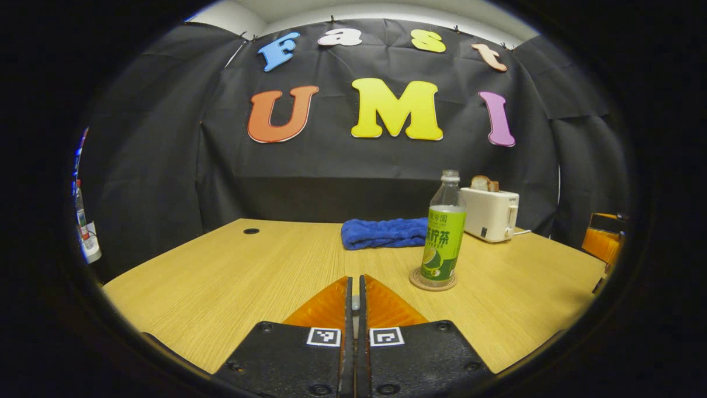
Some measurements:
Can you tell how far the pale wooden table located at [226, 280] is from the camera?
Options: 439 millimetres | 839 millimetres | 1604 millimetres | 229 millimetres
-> 229 millimetres
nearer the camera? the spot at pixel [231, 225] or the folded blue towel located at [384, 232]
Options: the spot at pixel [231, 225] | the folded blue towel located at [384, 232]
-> the folded blue towel located at [384, 232]
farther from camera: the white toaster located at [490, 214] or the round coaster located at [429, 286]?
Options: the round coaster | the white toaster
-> the white toaster
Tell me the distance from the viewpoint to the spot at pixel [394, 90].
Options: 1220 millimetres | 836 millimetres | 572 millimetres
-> 572 millimetres
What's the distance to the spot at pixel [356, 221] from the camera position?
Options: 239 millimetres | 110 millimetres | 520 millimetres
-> 520 millimetres
